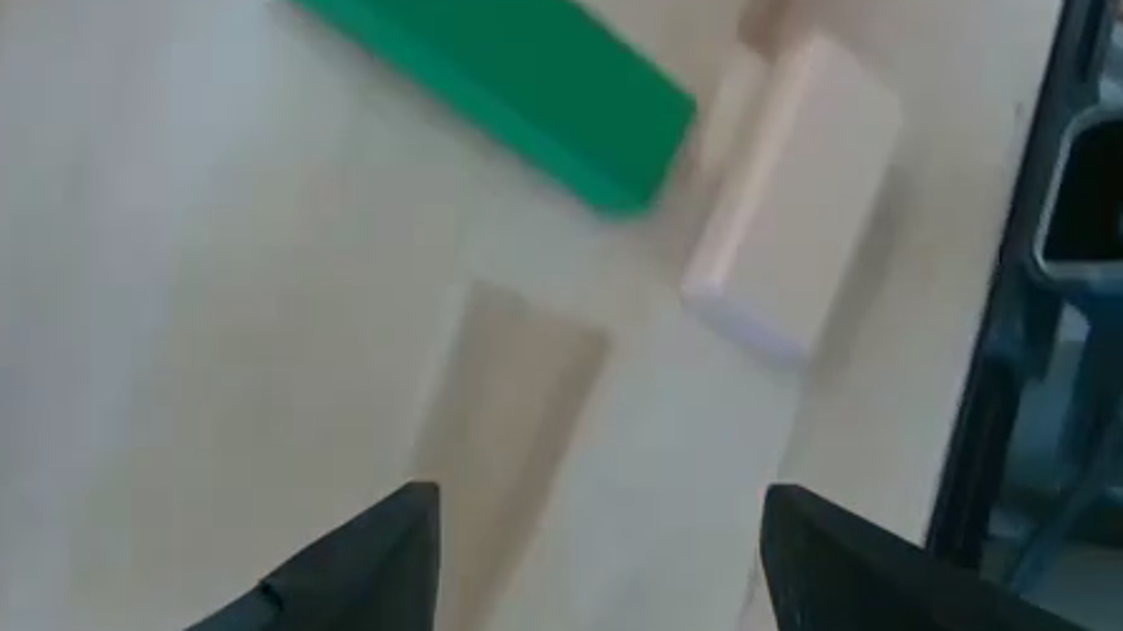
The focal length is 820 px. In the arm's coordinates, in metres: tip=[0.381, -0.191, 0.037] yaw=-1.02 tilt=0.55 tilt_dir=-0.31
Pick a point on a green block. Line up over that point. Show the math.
Green block: at (485, 61)
Where the gripper would land: (481, 484)
Gap right in the image ≈ -0.005 m
Gap up in the image ≈ 0.074 m
Image right, in the arm's axes = (cos(yaw), sin(yaw)) = (cos(-1.02), sin(-1.02)) = (0.523, -0.852)
Image up, in the arm's axes = (-sin(yaw), cos(yaw)) = (0.852, 0.523)
Move = gap right × image right + gap up × image up = -0.005 × (0.523, -0.852) + 0.074 × (0.852, 0.523) = (0.060, 0.043) m
Goal = tip + move = (0.381, -0.191) + (0.060, 0.043) = (0.441, -0.148) m
Distance to move = √(0.060² + 0.043²) = 0.074 m
Already lined up (within 0.02 m)? 0.074 ≥ 0.02, so no
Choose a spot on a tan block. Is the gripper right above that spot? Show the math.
Tan block: at (788, 200)
Where the gripper would land: (481, 484)
Gap right in the image ≈ 0.061 m
Gap up in the image ≈ 0.056 m
Image right, in the arm's axes = (cos(yaw), sin(yaw)) = (cos(-1.02), sin(-1.02)) = (0.523, -0.852)
Image up, in the arm's axes = (-sin(yaw), cos(yaw)) = (0.852, 0.523)
Move = gap right × image right + gap up × image up = 0.061 × (0.523, -0.852) + 0.056 × (0.852, 0.523) = (0.080, -0.023) m
Goal = tip + move = (0.381, -0.191) + (0.080, -0.023) = (0.461, -0.214) m
Distance to move = √(0.080² + (-0.023)²) = 0.083 m
Lined up (within 0.02 m)? 0.083 ≥ 0.02, so no
